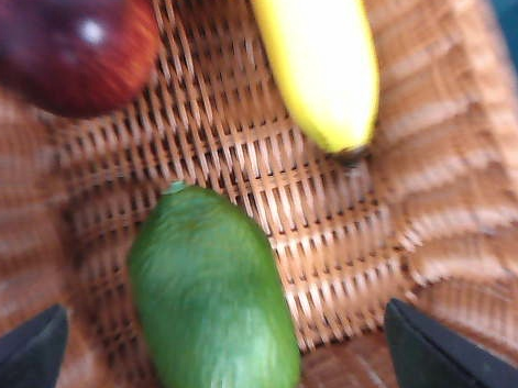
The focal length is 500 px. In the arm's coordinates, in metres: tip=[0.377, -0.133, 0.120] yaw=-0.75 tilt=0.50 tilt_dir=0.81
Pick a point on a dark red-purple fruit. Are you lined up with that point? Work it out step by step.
Dark red-purple fruit: pixel (63, 24)
Where the gripper would land: (231, 306)
Error right in the picture ≈ -0.053 m
Error up in the picture ≈ 0.090 m
Picture right, in the arm's axes = (cos(yaw), sin(yaw)) = (cos(-0.75), sin(-0.75)) = (0.732, -0.682)
Picture up, in the arm's axes = (-sin(yaw), cos(yaw)) = (0.682, 0.732)
Move = error right · picture right + error up · picture up = -0.053 · (0.732, -0.682) + 0.090 · (0.682, 0.732) = (0.023, 0.102) m
Goal = tip + move = (0.377, -0.133) + (0.023, 0.102) = (0.400, -0.031) m
Distance to move = √(0.023² + 0.102²) = 0.105 m
Lined up (within 0.02 m)? 0.105 ≥ 0.02, so no
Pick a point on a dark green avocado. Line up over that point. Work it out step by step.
Dark green avocado: pixel (215, 311)
Where the gripper would land: (231, 306)
Error right in the picture ≈ -0.006 m
Error up in the picture ≈ -0.001 m
Picture right, in the arm's axes = (cos(yaw), sin(yaw)) = (cos(-0.75), sin(-0.75)) = (0.732, -0.682)
Picture up, in the arm's axes = (-sin(yaw), cos(yaw)) = (0.682, 0.732)
Move = error right · picture right + error up · picture up = -0.006 · (0.732, -0.682) + (-0.001) · (0.682, 0.732) = (-0.005, 0.003) m
Goal = tip + move = (0.377, -0.133) + (-0.005, 0.003) = (0.372, -0.130) m
Distance to move = √((-0.005)² + 0.003²) = 0.006 m
Lined up to begin with (within 0.02 m)? 0.006 < 0.02, so yes
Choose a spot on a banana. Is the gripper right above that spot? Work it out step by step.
Banana: pixel (310, 31)
Where the gripper would land: (231, 306)
Error right in the picture ≈ 0.029 m
Error up in the picture ≈ 0.098 m
Picture right, in the arm's axes = (cos(yaw), sin(yaw)) = (cos(-0.75), sin(-0.75)) = (0.732, -0.682)
Picture up, in the arm's axes = (-sin(yaw), cos(yaw)) = (0.682, 0.732)
Move = error right · picture right + error up · picture up = 0.029 · (0.732, -0.682) + 0.098 · (0.682, 0.732) = (0.088, 0.052) m
Goal = tip + move = (0.377, -0.133) + (0.088, 0.052) = (0.465, -0.081) m
Distance to move = √(0.088² + 0.052²) = 0.102 m
Lined up (within 0.02 m)? 0.102 ≥ 0.02, so no
